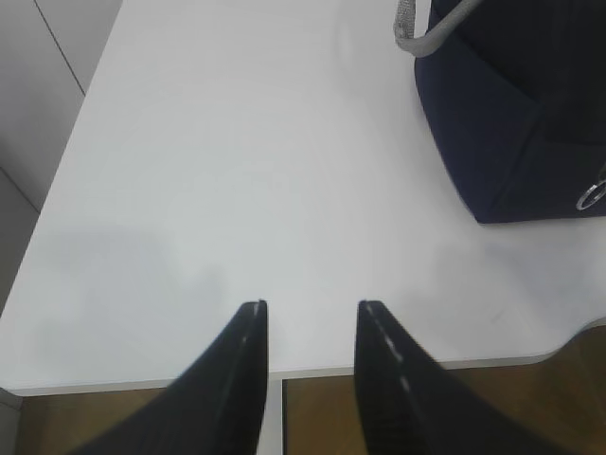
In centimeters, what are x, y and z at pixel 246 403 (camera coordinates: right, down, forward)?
(-1.1, 3.6, 8.8)

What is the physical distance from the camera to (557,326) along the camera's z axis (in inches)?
13.37

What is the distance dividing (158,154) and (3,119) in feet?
1.558

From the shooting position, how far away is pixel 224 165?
1.506ft

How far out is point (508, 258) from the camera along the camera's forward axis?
0.374 meters

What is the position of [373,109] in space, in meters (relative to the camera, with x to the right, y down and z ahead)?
(0.075, -0.108, 0.493)

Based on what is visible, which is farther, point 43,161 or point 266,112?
point 43,161

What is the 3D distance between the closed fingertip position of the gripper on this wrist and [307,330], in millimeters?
237

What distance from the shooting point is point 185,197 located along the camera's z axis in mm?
437

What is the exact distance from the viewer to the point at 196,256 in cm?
39.7

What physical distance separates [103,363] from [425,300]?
0.802ft

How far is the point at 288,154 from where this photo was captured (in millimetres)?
463

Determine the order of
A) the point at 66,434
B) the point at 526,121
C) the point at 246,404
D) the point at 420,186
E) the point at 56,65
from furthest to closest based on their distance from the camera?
1. the point at 66,434
2. the point at 56,65
3. the point at 420,186
4. the point at 526,121
5. the point at 246,404

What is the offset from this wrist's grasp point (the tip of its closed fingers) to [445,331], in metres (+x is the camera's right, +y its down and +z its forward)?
(0.102, 0.056, 0.223)

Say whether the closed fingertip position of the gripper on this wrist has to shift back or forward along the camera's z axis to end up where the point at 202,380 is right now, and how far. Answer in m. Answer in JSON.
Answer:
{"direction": "back", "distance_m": 0.040}

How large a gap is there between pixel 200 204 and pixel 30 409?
0.972 metres

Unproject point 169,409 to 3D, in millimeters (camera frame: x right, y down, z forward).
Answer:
(-20, 30, 72)

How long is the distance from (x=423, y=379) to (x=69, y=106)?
0.845 m

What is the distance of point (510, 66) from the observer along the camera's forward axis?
311 millimetres

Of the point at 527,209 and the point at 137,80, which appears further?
the point at 137,80

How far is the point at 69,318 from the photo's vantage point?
0.368 m

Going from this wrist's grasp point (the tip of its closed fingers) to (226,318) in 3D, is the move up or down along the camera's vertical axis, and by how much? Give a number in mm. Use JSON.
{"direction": "down", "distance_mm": 51}

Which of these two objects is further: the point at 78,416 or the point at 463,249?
the point at 78,416

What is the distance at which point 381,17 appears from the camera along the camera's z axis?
0.599 meters

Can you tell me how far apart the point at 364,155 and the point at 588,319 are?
0.228 metres

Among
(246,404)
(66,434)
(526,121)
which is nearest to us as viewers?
(246,404)

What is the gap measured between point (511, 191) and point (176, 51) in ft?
1.404
